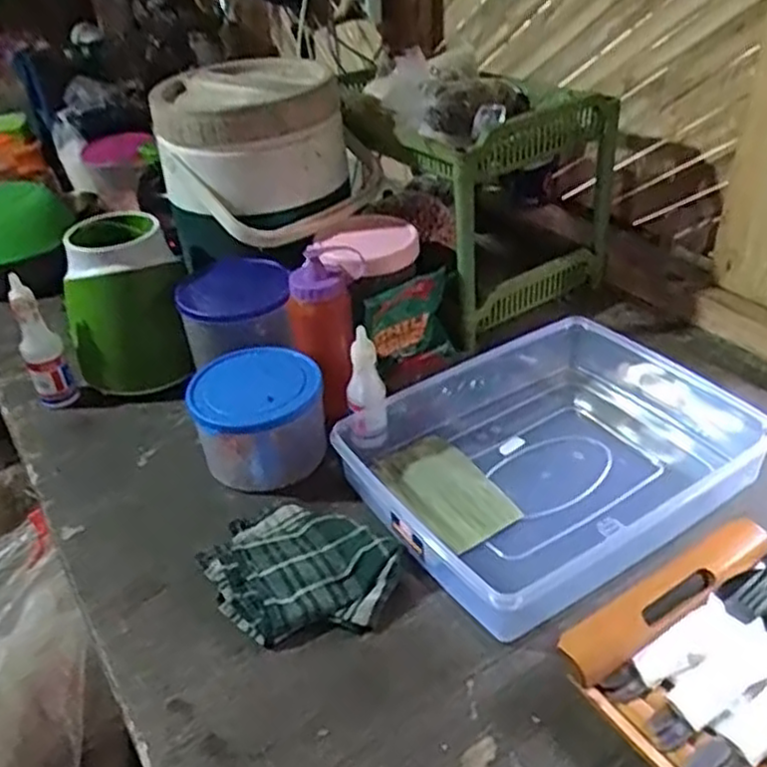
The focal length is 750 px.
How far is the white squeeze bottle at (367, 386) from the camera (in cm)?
80.1
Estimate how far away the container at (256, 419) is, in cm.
80.6
